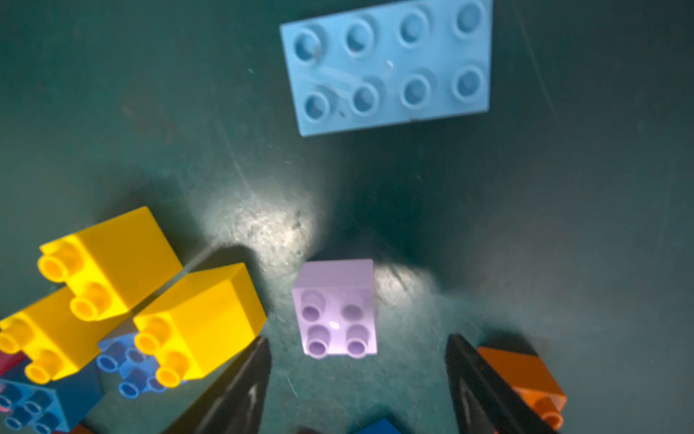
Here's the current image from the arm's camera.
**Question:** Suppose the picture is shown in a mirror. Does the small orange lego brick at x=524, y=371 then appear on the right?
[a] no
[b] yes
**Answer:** a

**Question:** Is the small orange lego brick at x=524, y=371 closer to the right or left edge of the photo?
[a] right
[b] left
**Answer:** a

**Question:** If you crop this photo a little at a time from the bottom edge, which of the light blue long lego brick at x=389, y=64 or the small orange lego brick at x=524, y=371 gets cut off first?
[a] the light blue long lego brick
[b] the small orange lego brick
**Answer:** b

